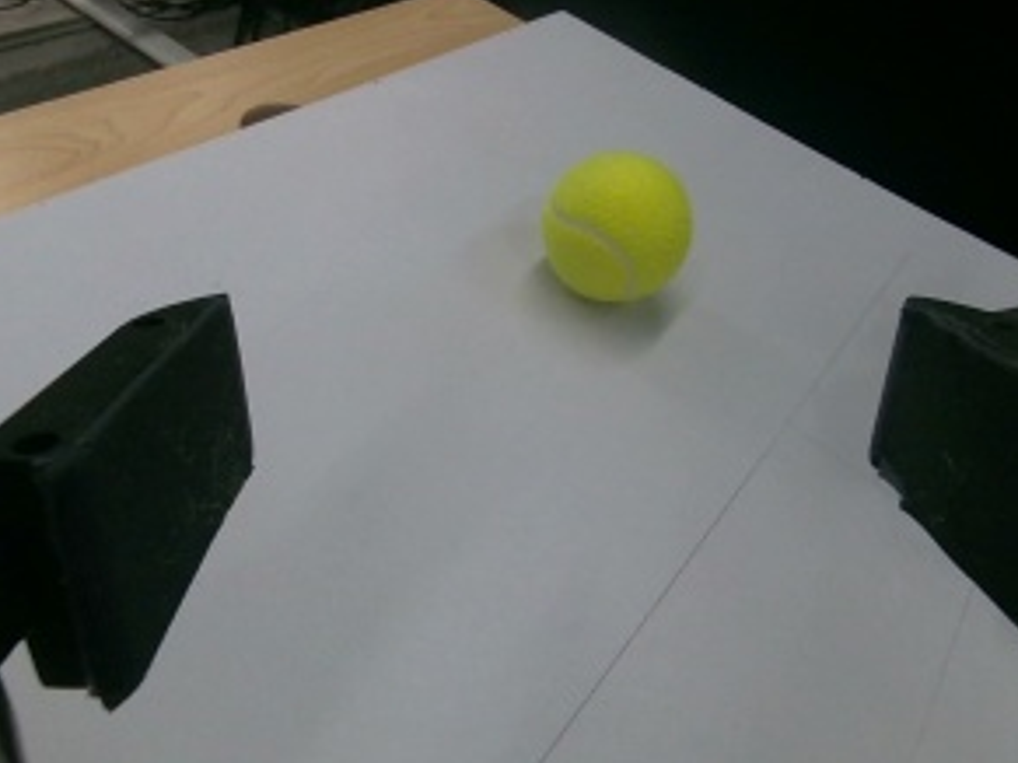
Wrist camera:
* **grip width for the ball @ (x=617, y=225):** 6.3 cm.
